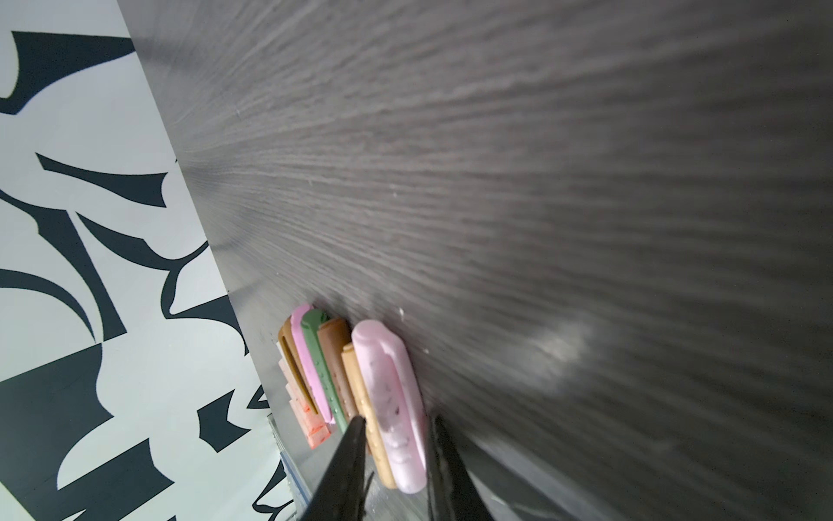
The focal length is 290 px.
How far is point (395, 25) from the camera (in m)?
0.056
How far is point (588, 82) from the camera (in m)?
0.038
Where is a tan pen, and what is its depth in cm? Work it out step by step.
Location: (348, 357)
Opposite edges: (345, 345), (390, 488)
Apparent size = sqrt((390 - 345)^2 + (488 - 345)^2) = 150 px
Physical size: about 5.3 cm
Distance = focal length * physical size / apparent size = 290 * 5.3 / 150 = 10.2 cm
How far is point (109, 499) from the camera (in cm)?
44.4
